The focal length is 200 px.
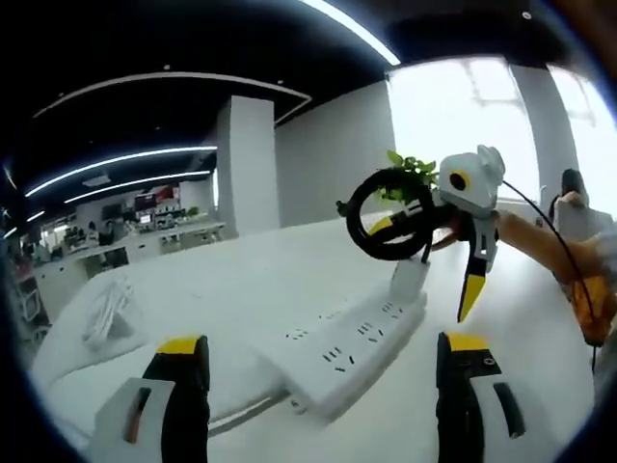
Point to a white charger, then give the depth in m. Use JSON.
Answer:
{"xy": [410, 281], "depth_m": 0.220}

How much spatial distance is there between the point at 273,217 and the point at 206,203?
2.555 metres

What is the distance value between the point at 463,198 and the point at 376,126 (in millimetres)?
2610

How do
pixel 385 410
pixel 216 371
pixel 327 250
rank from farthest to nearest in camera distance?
pixel 327 250 > pixel 216 371 > pixel 385 410

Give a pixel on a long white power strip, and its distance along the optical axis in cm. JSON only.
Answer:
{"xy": [352, 338], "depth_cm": 16.8}

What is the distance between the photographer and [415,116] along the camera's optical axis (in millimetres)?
1926

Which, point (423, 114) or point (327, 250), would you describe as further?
point (423, 114)

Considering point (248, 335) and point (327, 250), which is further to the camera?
point (327, 250)

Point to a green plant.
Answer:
[410, 168]

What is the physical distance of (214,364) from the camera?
16.9cm

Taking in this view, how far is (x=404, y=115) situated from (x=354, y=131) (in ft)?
2.462

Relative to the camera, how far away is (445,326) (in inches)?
7.76

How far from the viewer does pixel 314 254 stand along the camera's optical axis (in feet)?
1.833

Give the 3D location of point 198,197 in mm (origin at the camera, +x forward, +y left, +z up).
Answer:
(4448, 3039, 1184)

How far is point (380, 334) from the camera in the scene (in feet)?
0.566

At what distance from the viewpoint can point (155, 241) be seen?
5.442ft

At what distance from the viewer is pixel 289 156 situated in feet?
11.251

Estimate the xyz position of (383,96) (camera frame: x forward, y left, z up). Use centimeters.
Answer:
(206.5, -85.2, 192.1)

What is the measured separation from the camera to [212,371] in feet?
0.515

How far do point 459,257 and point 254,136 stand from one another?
3.187m
